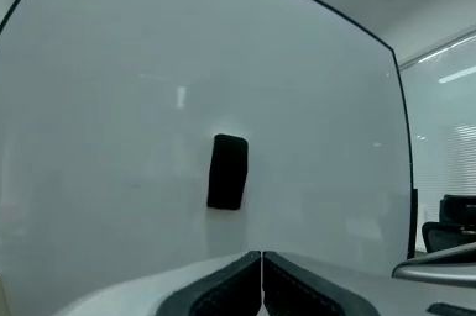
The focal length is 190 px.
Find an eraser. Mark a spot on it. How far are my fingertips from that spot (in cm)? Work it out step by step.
Where the fingertips would meet: at (273, 247), depth ≈ 11.0 cm
Eraser: at (226, 172), depth ≈ 26.4 cm
Ahead = object depth − fingertip depth = 26.4 − 11.0 = 15.4 cm
Right of the fingertips ≈ -5.6 cm
Down from the fingertips ≈ -3.9 cm
Total distance = √(ahead² + right² + down²) = √(15.4² + (-5.6)² + (-3.9)²) = 16.8 cm
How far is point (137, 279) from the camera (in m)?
0.22
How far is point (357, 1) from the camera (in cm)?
195.0
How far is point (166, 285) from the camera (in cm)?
22.4
